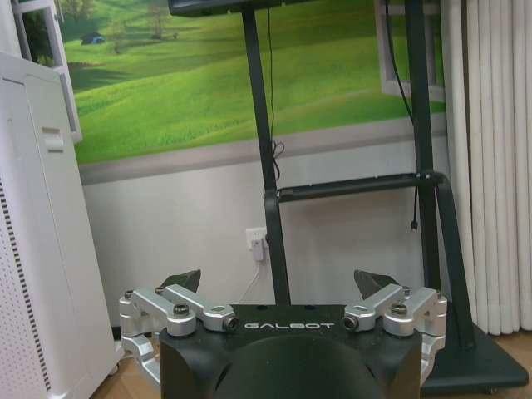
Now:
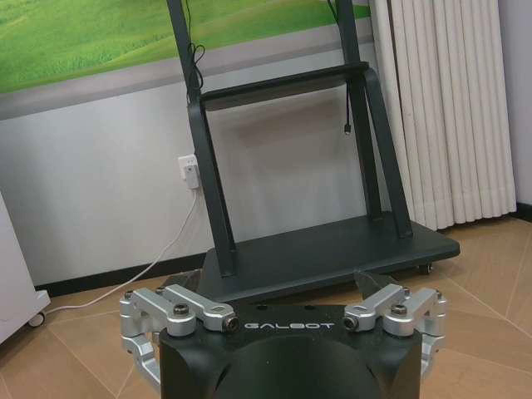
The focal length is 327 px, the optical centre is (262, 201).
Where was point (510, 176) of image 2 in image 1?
out of view
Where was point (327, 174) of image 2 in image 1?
[387, 257]
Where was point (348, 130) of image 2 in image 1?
[415, 227]
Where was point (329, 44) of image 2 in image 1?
[401, 136]
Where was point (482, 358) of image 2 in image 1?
out of view
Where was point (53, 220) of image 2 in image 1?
[130, 272]
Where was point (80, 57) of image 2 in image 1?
[169, 135]
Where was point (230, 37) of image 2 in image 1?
[306, 125]
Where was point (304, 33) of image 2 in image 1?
[378, 125]
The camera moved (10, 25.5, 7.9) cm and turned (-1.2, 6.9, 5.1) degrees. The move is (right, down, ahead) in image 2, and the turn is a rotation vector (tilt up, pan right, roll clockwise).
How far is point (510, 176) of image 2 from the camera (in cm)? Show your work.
Match in image 1: out of view, so can't triangulate
Depth ≈ 108.6 cm
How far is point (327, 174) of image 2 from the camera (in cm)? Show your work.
Match in image 1: (387, 257)
Lens distortion: small
Without the rotation = (387, 257) rotated by (1.2, -6.9, -5.1) degrees = (347, 239)
Shift in y = 239 − 174 = 65 px
Pixels from centre = 239 − 201 = 38 px
Depth = (focal length × move down − pixels from centre × move ahead) ÷ shift = (327 × 25.5 − 38 × 7.9) ÷ 65 = (8338.5 − 300.2) ÷ 65 = 8038.3 ÷ 65 = 123.7 cm
